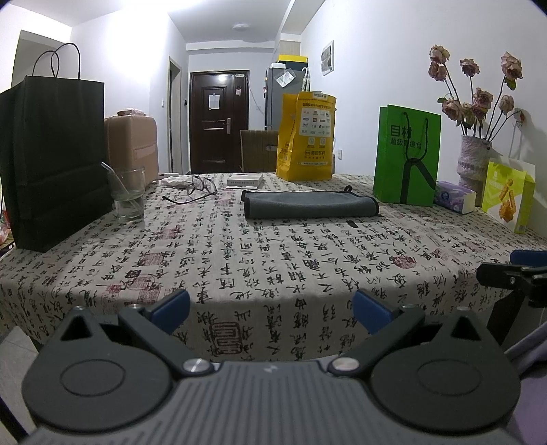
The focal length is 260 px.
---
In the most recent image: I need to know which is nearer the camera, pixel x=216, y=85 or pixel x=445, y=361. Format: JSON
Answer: {"result": "pixel x=445, y=361"}
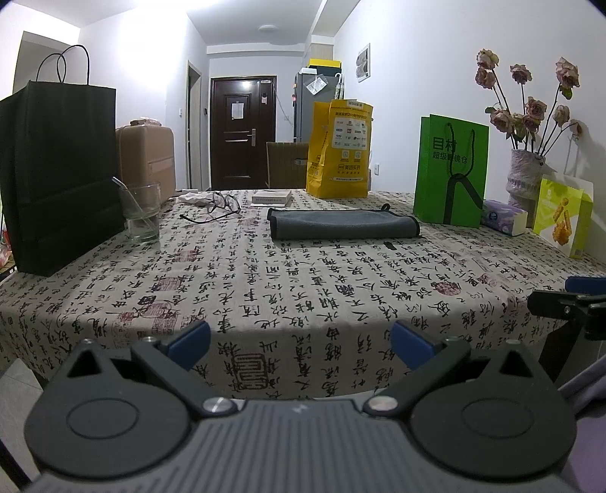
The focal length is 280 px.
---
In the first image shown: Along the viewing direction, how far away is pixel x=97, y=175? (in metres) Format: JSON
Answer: {"result_m": 0.471}
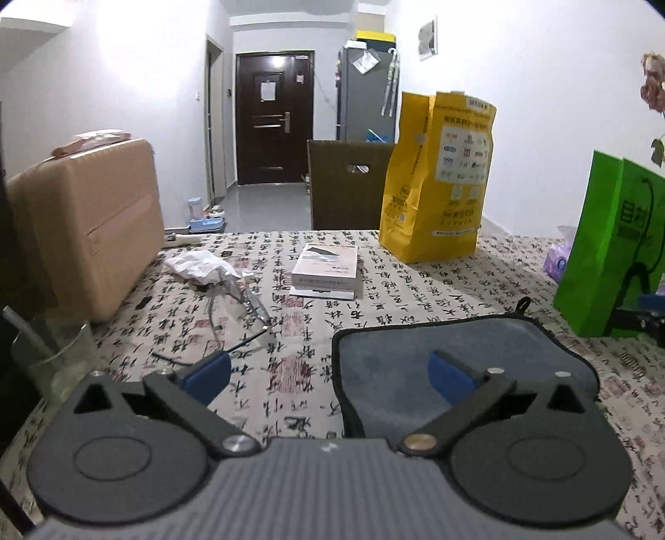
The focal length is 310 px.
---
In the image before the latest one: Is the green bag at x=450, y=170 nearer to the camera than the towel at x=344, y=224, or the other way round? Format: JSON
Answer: {"result": "towel"}
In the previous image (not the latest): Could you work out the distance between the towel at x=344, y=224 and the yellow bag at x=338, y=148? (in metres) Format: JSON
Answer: {"result_m": 0.369}
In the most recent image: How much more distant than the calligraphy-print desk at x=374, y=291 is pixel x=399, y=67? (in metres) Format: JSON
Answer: {"result_m": 2.005}
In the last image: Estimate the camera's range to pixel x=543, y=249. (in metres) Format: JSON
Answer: {"result_m": 0.658}
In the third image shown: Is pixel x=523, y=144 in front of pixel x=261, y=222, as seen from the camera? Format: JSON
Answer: {"result": true}
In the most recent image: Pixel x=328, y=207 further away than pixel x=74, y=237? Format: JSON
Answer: {"result": true}
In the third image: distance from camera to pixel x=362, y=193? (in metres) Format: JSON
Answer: {"result_m": 1.210}
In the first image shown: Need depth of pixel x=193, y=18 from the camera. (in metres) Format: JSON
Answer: {"result_m": 2.734}
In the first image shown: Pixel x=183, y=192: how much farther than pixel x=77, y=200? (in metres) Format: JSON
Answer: {"result_m": 0.284}
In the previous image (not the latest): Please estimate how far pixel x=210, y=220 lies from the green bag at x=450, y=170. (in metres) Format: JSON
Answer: {"result_m": 0.579}
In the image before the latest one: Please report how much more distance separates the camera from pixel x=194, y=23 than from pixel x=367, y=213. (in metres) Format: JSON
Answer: {"result_m": 2.141}
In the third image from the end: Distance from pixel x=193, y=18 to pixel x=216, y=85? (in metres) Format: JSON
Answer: {"result_m": 1.673}
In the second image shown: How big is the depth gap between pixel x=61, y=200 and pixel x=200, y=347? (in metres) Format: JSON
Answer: {"result_m": 0.221}
